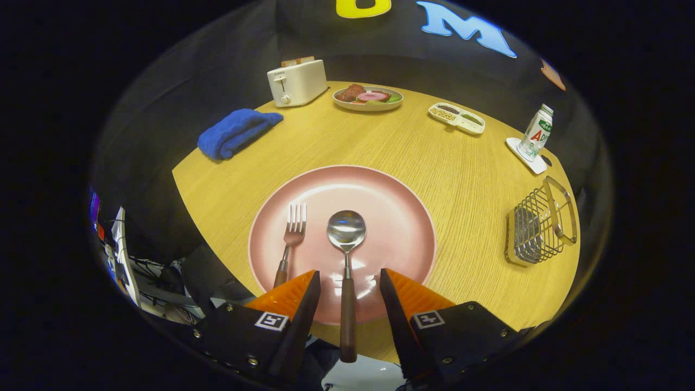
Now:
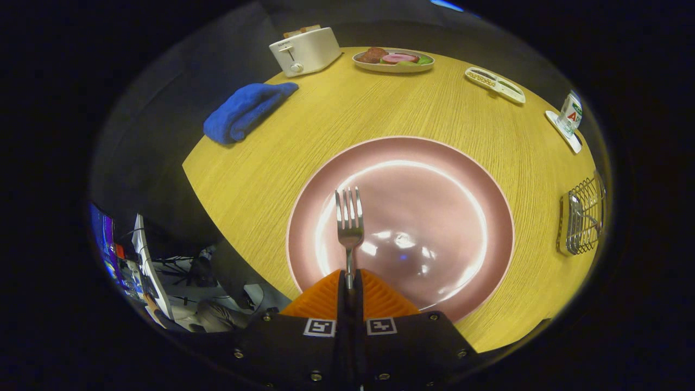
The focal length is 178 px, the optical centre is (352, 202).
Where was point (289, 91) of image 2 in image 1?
[274, 121]
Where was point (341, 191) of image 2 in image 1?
[297, 204]
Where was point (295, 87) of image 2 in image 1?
[280, 118]
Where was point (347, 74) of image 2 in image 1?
[325, 110]
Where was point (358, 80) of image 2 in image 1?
[332, 116]
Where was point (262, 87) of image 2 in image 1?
[253, 113]
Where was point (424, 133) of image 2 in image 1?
[373, 164]
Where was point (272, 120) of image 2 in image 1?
[256, 145]
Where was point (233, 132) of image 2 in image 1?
[223, 150]
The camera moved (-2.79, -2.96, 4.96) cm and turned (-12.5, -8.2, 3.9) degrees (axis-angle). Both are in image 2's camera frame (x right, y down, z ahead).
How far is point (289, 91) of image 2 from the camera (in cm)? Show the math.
Match in image 1: (274, 121)
Lens distortion: too large to triangulate
Depth by eye ≈ 27.5 cm
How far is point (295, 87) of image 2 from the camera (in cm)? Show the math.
Match in image 1: (280, 118)
Lens distortion: too large to triangulate
Depth by eye ≈ 28.7 cm
